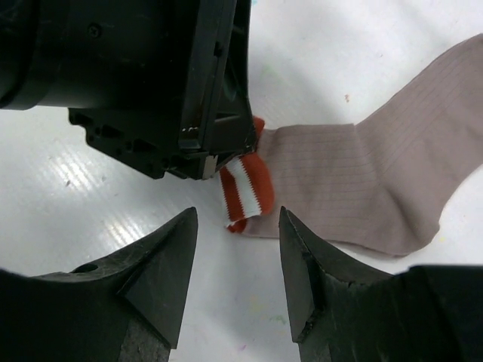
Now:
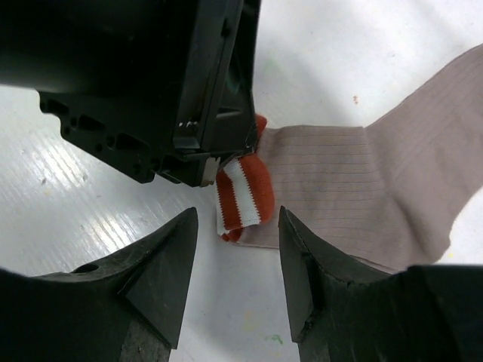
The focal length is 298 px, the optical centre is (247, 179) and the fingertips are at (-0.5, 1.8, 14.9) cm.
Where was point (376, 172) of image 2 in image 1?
[368, 165]
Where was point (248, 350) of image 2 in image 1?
[255, 329]
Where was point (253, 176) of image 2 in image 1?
[253, 173]
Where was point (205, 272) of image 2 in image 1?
[213, 260]
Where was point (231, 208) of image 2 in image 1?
[234, 202]
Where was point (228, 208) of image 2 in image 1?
[232, 202]
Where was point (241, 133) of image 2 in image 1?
[240, 134]
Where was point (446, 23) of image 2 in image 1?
[432, 22]
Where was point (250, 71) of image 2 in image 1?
[244, 80]
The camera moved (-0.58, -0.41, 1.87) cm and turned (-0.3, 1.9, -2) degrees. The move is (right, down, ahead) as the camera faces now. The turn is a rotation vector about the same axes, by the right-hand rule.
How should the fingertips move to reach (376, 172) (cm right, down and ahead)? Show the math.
In image 1: (368, 165)
Lens distortion: small
With the camera's turn undone = (368, 165) rotated by (0.3, -1.9, 2) degrees = (357, 168)
Parallax in x = 357 − 376 = -19 px
Pixels from centre = 357 − 247 = 110 px
Depth = (focal length × move right − pixels from centre × move ahead) ÷ parallax = (298 × (-0.58) − 110 × 1.87) ÷ (-19) = (-172.84 − 205.7) ÷ (-19) = -378.54 ÷ (-19) = 19.9 cm
Right of the camera = (x − centre x) × depth ÷ focal length = (376 − 247) × 19.9 ÷ 298 = 8.6 cm
Down from the camera = (y − centre y) × depth ÷ focal length = (172 − 179) × 19.9 ÷ 298 = -0.5 cm
Offset = (right, down, depth) − fingertips = (8.6, -0.5, 19.9) − (-0.5, 1.8, 14.9) = (9.1, -2.3, 5.0) cm
Between the fingers? no
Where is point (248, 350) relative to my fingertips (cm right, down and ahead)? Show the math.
In image 1: (255, 329)
Lens distortion: small
With the camera's turn undone = (255, 329) rotated by (0.3, -1.9, 2) degrees = (240, 327)
Parallax in y = 327 − 350 = -23 px
Pixels from centre = 327 − 179 = 148 px
Depth = (focal length × move down − pixels from centre × move ahead) ÷ parallax = (298 × (-0.41) − 148 × 1.87) ÷ (-23) = (-122.18 − 276.76) ÷ (-23) = -398.94 ÷ (-23) = 17.3 cm
Right of the camera = (x − centre x) × depth ÷ focal length = (248 − 247) × 17.3 ÷ 298 = 0.1 cm
Down from the camera = (y − centre y) × depth ÷ focal length = (350 − 179) × 17.3 ÷ 298 = 9.9 cm
Offset = (right, down, depth) − fingertips = (0.1, 9.9, 17.3) − (-0.5, 1.8, 14.9) = (0.6, 8.1, 2.4) cm
Between the fingers? no
